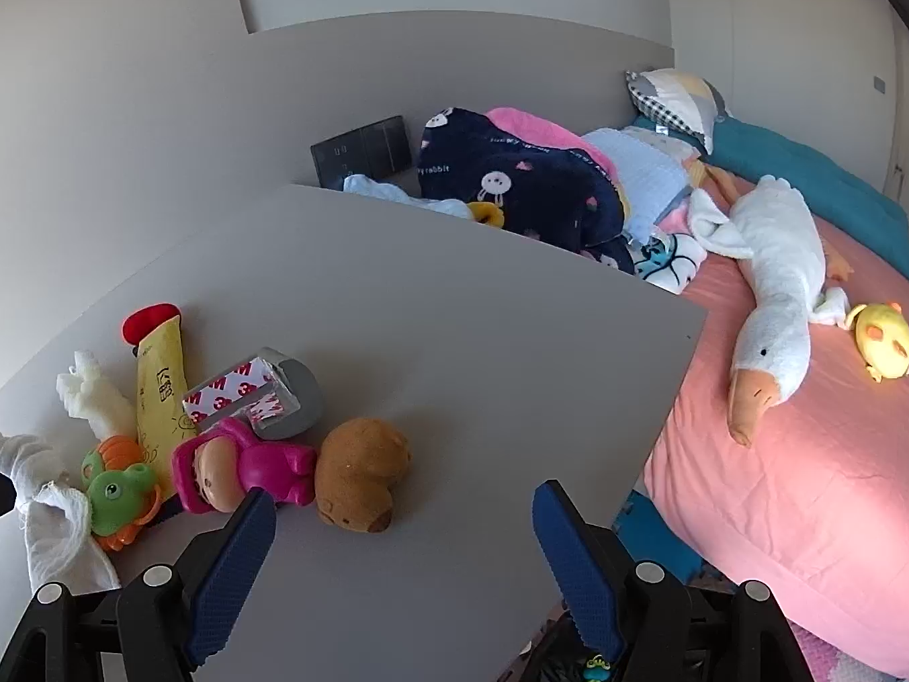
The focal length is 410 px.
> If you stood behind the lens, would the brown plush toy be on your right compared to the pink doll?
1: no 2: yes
2
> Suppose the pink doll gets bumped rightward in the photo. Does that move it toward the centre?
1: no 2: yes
2
